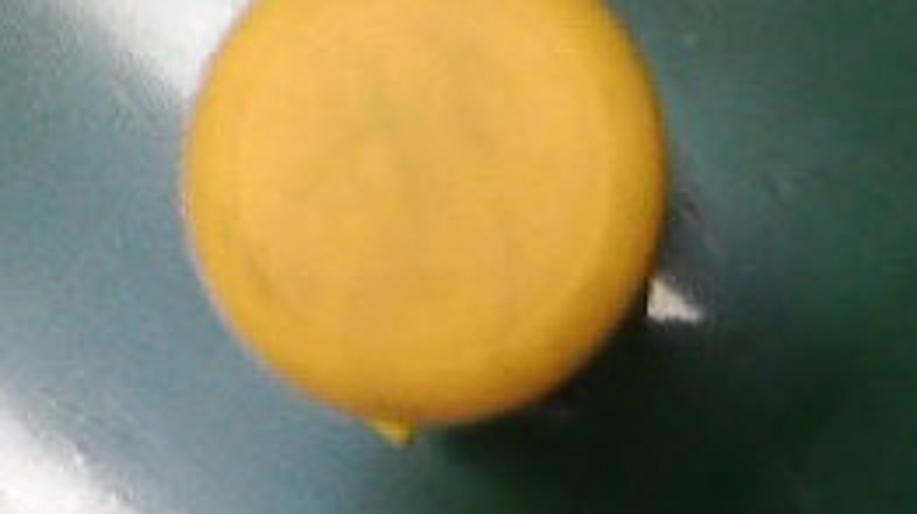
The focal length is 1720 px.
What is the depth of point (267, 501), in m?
0.208
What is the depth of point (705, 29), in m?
0.200
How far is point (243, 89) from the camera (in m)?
0.107
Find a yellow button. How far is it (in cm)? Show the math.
Position in the image: (425, 134)
Edges: (253, 347), (600, 1)
Span in pixels = sqrt((600 - 253)**2 + (347 - 1)**2) = 490 px
Physical span ~ 3.0 cm
Depth = focal length * physical span / span in pixels = 1720 * 3.0 / 490 = 10.5 cm
